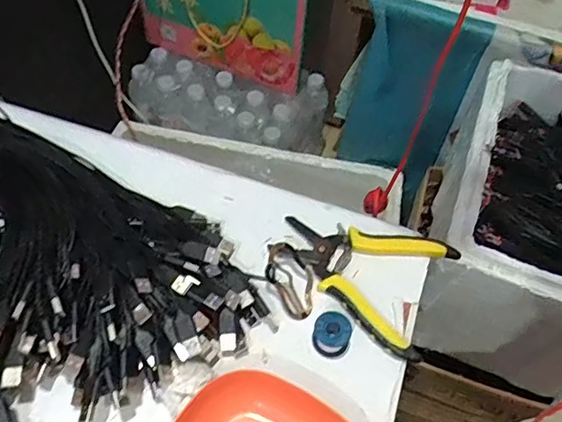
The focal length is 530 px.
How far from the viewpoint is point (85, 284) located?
431 mm

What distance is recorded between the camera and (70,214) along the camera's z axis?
44.9 centimetres

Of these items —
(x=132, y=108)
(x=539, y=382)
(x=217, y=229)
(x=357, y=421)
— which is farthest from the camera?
(x=132, y=108)

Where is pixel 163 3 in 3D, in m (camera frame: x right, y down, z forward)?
(-0.206, -0.366, 0.937)

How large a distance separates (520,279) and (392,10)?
0.38 m

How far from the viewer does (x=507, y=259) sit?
0.51 meters

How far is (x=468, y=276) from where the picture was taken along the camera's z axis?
51.9 cm

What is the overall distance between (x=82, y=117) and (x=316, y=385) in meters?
0.63

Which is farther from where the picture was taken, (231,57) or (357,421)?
(231,57)

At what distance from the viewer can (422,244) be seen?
477 millimetres

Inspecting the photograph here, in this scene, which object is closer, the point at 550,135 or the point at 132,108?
the point at 550,135

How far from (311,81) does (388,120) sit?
0.813ft

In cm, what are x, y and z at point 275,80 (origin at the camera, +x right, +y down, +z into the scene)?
(-0.9, -24.1, 97.5)

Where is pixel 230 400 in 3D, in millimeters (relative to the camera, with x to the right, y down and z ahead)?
(-37, 140, 391)

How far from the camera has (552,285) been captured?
49.5cm

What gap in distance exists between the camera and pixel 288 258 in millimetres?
475

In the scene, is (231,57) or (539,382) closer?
(539,382)

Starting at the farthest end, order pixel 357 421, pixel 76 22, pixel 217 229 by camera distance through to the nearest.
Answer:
pixel 76 22 > pixel 217 229 > pixel 357 421

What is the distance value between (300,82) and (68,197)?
631 millimetres

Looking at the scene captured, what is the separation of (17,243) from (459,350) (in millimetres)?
507

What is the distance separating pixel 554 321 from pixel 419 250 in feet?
0.58

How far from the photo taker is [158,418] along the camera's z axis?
0.39 m

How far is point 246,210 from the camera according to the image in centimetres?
50.2
